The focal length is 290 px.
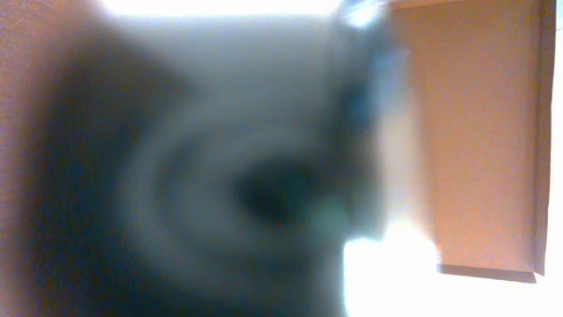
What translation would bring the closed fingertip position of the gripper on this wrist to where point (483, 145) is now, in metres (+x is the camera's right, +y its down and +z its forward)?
(0.581, -0.073, 0.719)

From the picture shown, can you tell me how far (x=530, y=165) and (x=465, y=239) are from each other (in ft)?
0.933

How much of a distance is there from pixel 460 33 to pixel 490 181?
1.418 ft

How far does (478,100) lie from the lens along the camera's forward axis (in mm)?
790

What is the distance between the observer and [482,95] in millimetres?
784

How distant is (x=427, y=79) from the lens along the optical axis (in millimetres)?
826

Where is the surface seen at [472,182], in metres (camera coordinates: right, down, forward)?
(0.572, 0.070, 0.849)

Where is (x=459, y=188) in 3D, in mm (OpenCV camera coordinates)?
(542, 90, 864)

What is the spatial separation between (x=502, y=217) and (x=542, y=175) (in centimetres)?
15.8

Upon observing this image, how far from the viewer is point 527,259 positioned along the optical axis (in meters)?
0.858

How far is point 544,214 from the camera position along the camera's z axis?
80.1 cm

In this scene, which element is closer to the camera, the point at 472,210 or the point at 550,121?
the point at 550,121

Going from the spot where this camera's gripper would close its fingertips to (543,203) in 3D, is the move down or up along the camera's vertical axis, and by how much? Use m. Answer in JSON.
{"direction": "down", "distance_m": 0.091}

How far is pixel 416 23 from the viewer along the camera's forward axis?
32.42 inches

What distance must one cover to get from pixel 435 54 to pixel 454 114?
18.0cm

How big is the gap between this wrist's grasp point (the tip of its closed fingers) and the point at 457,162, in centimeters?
92.0

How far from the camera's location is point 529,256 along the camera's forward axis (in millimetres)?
854

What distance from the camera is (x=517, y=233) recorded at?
2.776 feet

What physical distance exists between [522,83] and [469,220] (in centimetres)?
41.6

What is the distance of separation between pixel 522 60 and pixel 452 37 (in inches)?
7.03

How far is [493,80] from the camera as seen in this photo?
2.501ft

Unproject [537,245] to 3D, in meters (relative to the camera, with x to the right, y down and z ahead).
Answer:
(0.757, 0.254, 0.839)
